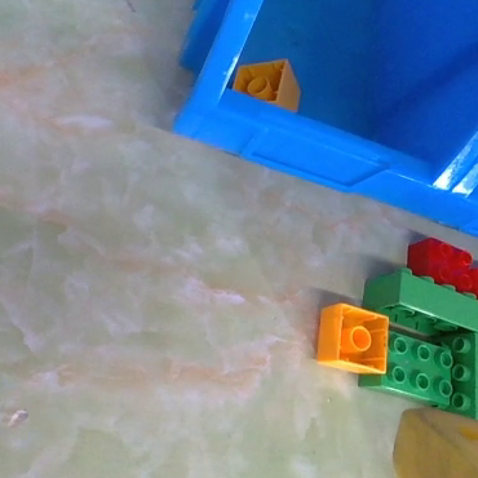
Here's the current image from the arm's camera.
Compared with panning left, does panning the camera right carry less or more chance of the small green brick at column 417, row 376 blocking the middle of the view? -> More.
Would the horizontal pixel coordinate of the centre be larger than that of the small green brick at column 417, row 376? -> No.
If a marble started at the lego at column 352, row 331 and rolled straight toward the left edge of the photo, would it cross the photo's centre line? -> Yes.
